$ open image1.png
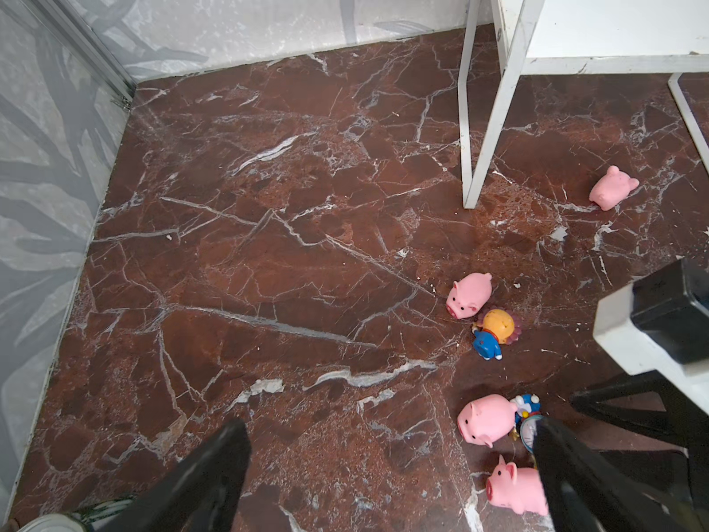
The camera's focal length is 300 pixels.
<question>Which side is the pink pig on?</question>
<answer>right</answer>
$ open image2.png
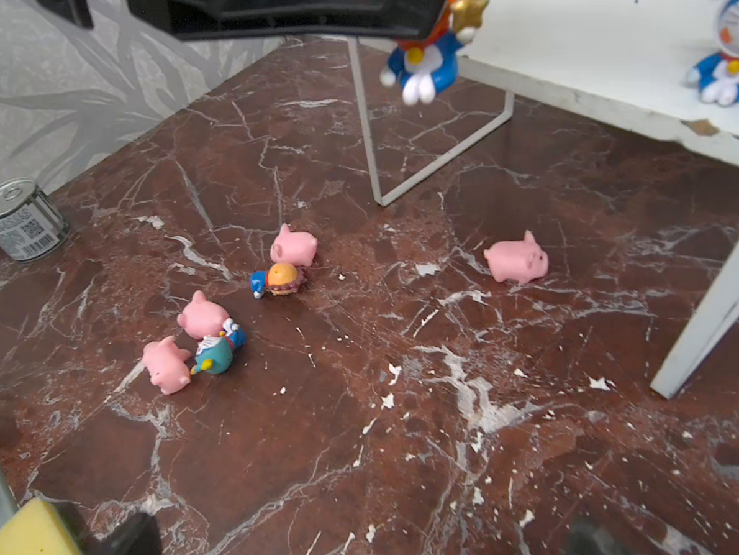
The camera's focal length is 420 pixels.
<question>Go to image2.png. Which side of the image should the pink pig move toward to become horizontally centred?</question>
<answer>left</answer>
